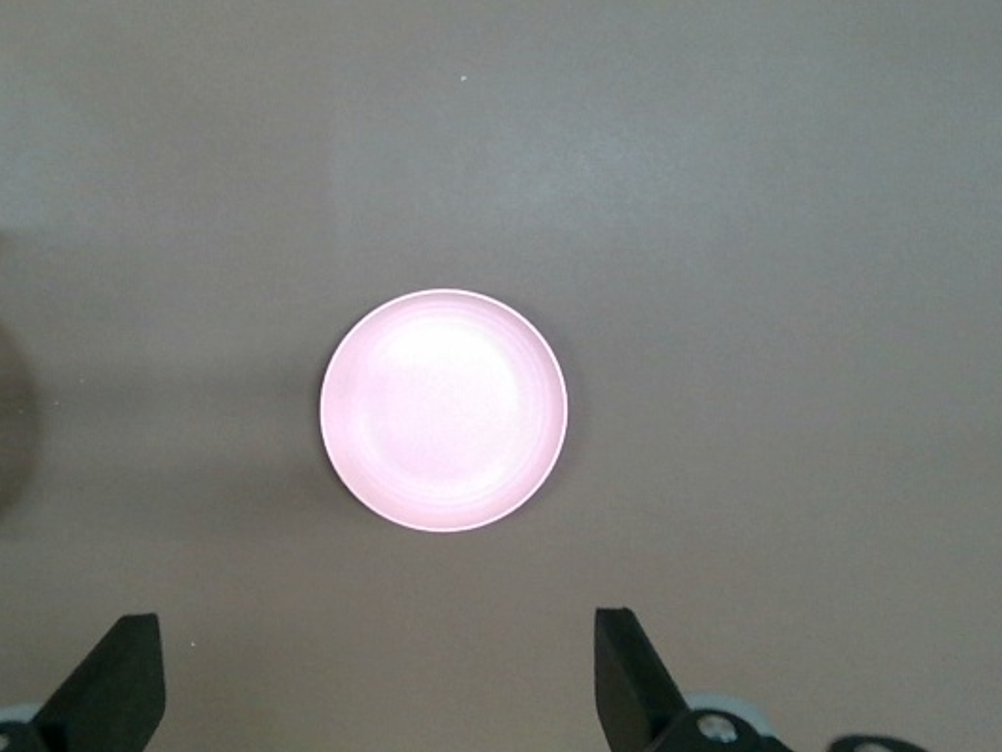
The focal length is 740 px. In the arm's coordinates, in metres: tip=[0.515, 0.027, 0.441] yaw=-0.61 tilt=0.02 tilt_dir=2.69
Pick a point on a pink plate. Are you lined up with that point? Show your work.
Pink plate: pixel (443, 388)
Spot straight below the gripper: (421, 367)
Gap right in the image ≈ 0.018 m
Gap up in the image ≈ -0.018 m
Image right, in the arm's axes = (cos(yaw), sin(yaw)) = (cos(-0.61), sin(-0.61)) = (0.820, -0.573)
Image up, in the arm's axes = (-sin(yaw), cos(yaw)) = (0.573, 0.820)
Move = gap right × image right + gap up × image up = 0.018 × (0.820, -0.573) + (-0.018) × (0.573, 0.820) = (0.004, -0.025) m
New position = tip + move = (0.515, 0.027) + (0.004, -0.025) = (0.519, 0.002) m
Length of the move = √(0.004² + (-0.025)²) = 0.025 m
Lined up (within 0.02 m)? 0.025 ≥ 0.02, so no
